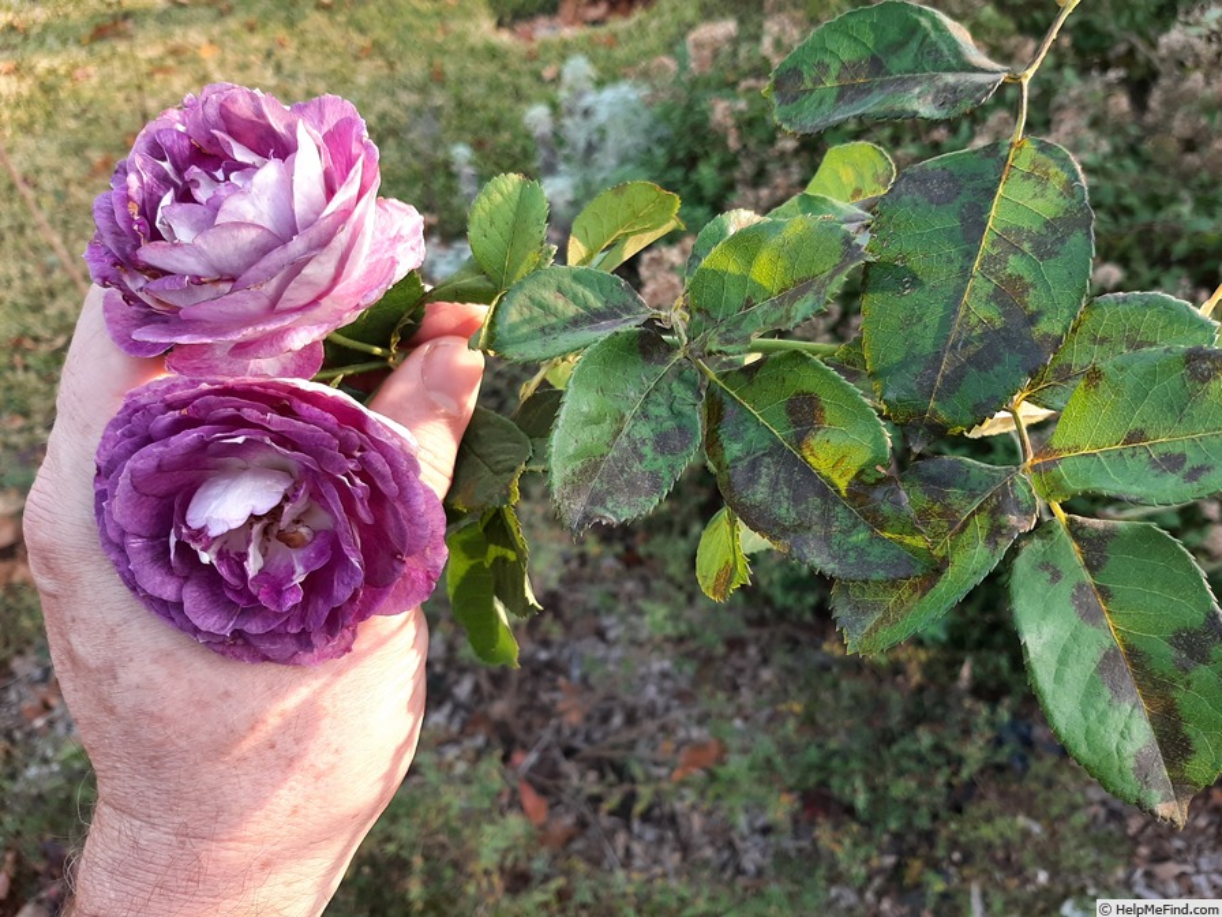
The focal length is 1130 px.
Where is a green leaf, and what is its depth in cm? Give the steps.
Position in the image: (974, 279)
Endpoints: (908, 420), (1037, 142)
Size in pixels = sqrt((1037 - 908)^2 + (420 - 142)^2) = 306 px
Physical size ≈ 6.6 cm
Depth = focal length * physical size / size in pixels = 1130 * 6.6 / 306 = 24.4 cm
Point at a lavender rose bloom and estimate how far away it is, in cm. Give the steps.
Position in the image: (266, 515)
Endpoints: (97, 466), (441, 566)
Size in pixels = sqrt((441 - 97)^2 + (566 - 466)^2) = 358 px
Physical size ≈ 8.8 cm
Depth = focal length * physical size / size in pixels = 1130 * 8.8 / 358 = 27.8 cm
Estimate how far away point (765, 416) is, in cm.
25.5
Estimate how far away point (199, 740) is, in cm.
34.2
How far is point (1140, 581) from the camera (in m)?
0.250
